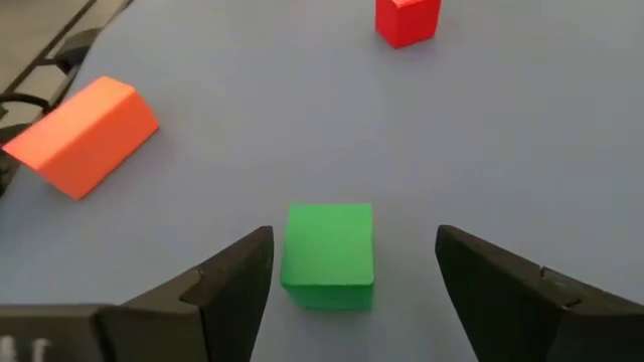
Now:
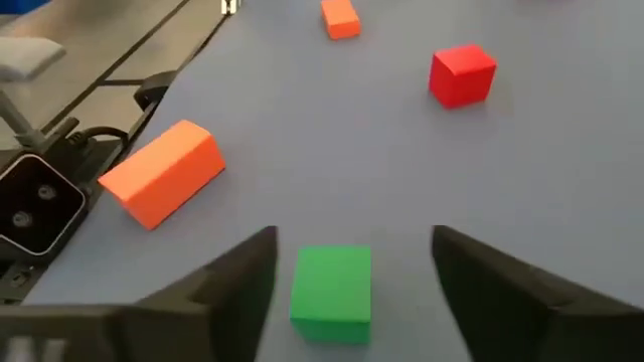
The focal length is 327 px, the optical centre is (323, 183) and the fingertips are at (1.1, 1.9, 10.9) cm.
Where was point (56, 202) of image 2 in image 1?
out of view
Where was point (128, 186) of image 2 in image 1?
[39, 153]
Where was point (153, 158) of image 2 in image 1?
[67, 120]
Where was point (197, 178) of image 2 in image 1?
[126, 140]
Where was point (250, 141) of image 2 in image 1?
[185, 97]
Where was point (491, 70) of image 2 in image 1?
[437, 2]
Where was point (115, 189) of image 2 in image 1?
[23, 157]
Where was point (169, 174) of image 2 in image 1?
[89, 137]
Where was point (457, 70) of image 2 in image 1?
[401, 2]
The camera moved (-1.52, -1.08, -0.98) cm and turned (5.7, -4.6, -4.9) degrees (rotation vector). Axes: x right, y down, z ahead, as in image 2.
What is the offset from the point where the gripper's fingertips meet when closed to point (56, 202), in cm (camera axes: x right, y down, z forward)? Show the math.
Same point in image 1: out of view, so can't triangulate
Depth ≈ 18.1 cm
Right of the camera ≈ -15.0 cm
Down from the camera ≈ 1.1 cm
Offset = (right, down, depth) - fingertips = (-15.0, 1.1, 18.1) - (1.1, 1.9, 10.9) = (-16.1, -0.8, 7.2) cm
Between the fingers? no
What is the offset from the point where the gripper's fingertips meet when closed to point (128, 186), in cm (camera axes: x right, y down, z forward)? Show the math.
Same point in image 1: (39, 153)
Lens distortion: small
Corrected for the turn = (39, 153) rotated by (-5.7, 4.6, 4.9) degrees = (86, 165)
Parallax in x = 86 - 128 = -42 px
Pixels from centre = 86 - 323 = -237 px
Depth = (focal length · move right - pixels from centre · move ahead) / parallax = (327 · (-1.52) - (-237) · (-0.98)) / (-42) = (-497.04 - 232.26) / (-42) = -729.3 / (-42) = 17.4 cm
Right of the camera = (x - centre x) · depth / focal length = (128 - 323) · 17.4 / 327 = -10.4 cm
Down from the camera = (y - centre y) · depth / focal length = (186 - 183) · 17.4 / 327 = 0.2 cm
Offset = (right, down, depth) - fingertips = (-10.4, 0.2, 17.4) - (1.1, 1.9, 10.9) = (-11.5, -1.7, 6.5) cm
Between the fingers? no
